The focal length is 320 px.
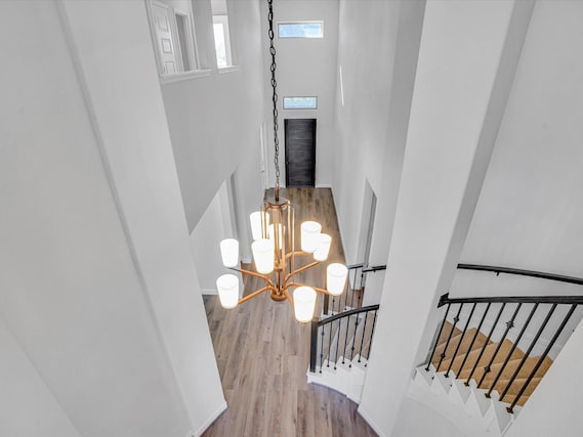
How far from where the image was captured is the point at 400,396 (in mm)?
2642

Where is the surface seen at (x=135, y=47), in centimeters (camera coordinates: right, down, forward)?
(-80, -88, 161)

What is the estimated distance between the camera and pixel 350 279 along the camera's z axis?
5.17 meters

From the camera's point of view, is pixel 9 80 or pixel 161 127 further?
pixel 161 127

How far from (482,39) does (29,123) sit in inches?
71.1

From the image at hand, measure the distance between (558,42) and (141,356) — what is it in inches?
149

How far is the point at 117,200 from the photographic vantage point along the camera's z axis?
5.26 feet

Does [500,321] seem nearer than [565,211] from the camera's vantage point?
No

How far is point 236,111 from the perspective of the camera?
14.5 ft

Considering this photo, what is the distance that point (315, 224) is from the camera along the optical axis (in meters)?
2.13

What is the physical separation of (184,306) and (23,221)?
142 cm

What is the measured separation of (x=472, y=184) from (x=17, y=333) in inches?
79.9

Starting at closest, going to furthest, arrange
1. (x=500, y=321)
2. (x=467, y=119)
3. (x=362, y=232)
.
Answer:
(x=467, y=119) < (x=500, y=321) < (x=362, y=232)

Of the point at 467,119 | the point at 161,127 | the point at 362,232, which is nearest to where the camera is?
the point at 467,119

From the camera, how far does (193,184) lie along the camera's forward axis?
9.25ft

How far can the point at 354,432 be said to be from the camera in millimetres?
3313

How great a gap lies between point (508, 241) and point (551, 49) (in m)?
1.68

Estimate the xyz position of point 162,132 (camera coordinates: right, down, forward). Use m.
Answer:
(-0.78, -0.52, 1.88)

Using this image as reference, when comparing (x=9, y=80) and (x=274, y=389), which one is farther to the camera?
(x=274, y=389)

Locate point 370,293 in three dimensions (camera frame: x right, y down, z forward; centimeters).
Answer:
(109, 104, 439)

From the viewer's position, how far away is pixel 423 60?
1.76 meters

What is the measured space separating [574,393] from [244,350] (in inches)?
142

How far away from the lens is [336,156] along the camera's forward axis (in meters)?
8.08
